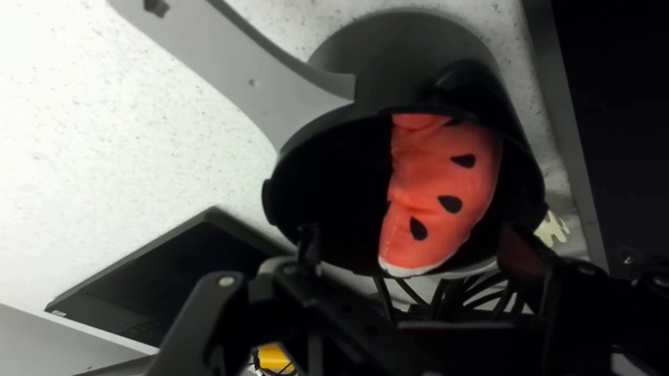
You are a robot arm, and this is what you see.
Q: Which of pixel (x=16, y=178) and the dark pot seen at (x=396, y=68) is at the greater distance from the camera?
a. the dark pot seen at (x=396, y=68) b. pixel (x=16, y=178)
A: b. pixel (x=16, y=178)
Q: What is the distance between the camera and pixel (x=220, y=162)?
a. 10.5 inches b. 5.2 inches c. 2.6 inches d. 1.3 inches
A: a. 10.5 inches
Q: Pixel (x=29, y=157) or pixel (x=230, y=23), farther from camera?
a. pixel (x=230, y=23) b. pixel (x=29, y=157)
A: b. pixel (x=29, y=157)
